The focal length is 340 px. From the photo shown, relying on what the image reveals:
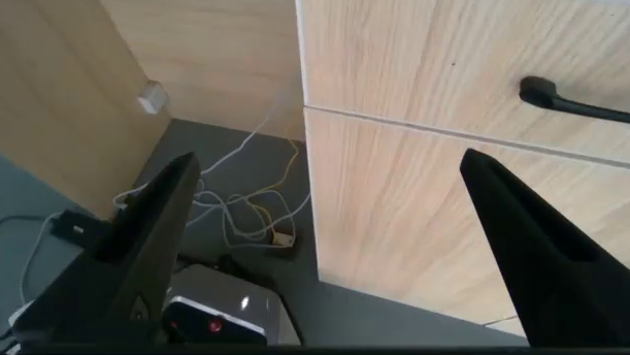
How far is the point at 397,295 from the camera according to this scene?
3.084 ft

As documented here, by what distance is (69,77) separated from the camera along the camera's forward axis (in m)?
0.90

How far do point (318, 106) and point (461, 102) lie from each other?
0.12 meters

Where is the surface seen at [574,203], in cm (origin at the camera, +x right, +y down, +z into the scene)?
(29.8, 3.0, 39.1)

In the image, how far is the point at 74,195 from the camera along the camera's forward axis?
1000mm

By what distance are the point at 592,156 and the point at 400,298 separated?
0.74m

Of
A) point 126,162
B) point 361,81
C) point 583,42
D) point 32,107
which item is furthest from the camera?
point 126,162

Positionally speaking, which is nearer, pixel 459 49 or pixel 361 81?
pixel 459 49

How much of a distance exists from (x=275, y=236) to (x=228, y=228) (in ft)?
0.54

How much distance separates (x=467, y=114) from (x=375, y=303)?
817 mm

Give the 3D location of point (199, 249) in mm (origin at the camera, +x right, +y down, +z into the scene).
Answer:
(-379, 236, 1108)

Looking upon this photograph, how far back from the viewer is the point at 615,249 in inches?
18.83

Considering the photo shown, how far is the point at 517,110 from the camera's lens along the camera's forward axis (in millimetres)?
275

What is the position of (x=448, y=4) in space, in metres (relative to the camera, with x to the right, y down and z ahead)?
(0.081, -0.105, 0.205)

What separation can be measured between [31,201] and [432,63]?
1424mm

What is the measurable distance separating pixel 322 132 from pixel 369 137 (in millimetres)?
50

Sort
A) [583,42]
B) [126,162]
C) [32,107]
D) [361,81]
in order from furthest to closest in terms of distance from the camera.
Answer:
[126,162] > [32,107] > [361,81] > [583,42]

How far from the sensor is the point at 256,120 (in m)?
1.26

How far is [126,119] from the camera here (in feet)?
3.70

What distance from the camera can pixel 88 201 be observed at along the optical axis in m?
1.05

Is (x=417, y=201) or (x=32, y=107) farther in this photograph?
(x=32, y=107)

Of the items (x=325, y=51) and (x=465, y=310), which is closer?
(x=325, y=51)

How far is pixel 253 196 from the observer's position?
114.1 centimetres
